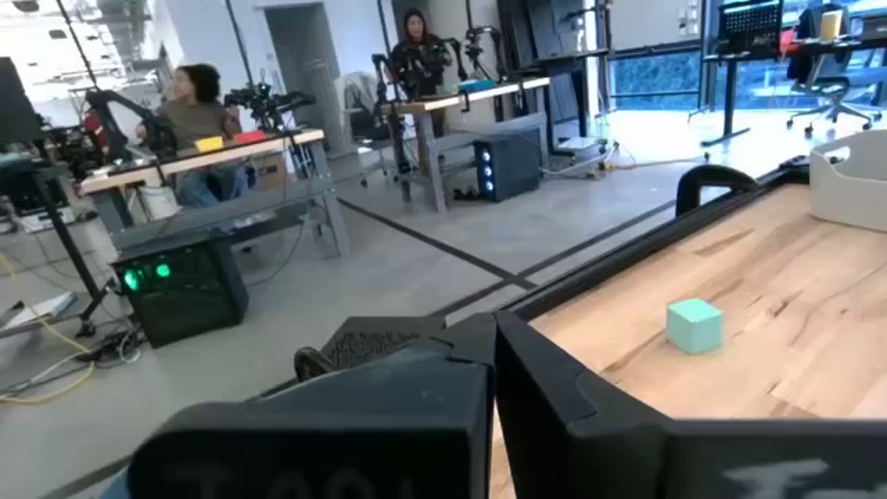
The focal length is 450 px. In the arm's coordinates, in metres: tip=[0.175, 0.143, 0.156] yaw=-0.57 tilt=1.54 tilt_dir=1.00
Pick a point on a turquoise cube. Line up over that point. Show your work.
Turquoise cube: at (695, 318)
Going straight down, the gripper lands: below the picture
Offset right in the picture ≈ 0.166 m
Offset up in the picture ≈ 0.211 m
Picture right, in the arm's axes = (cos(yaw), sin(yaw)) = (cos(-0.57), sin(-0.57)) = (0.842, -0.540)
Picture up, in the arm's axes = (-sin(yaw), cos(yaw)) = (0.540, 0.842)
Move = offset right * picture right + offset up * picture up = 0.166 * (0.842, -0.540) + 0.211 * (0.540, 0.842) = (0.254, 0.088) m
New position = tip + move = (0.175, 0.143) + (0.254, 0.088) = (0.429, 0.231) m
Distance to move = sqrt(0.254^2 + 0.088^2) = 0.269 m
Lined up to begin with (within 0.02 m)? 0.269 >= 0.02, so no
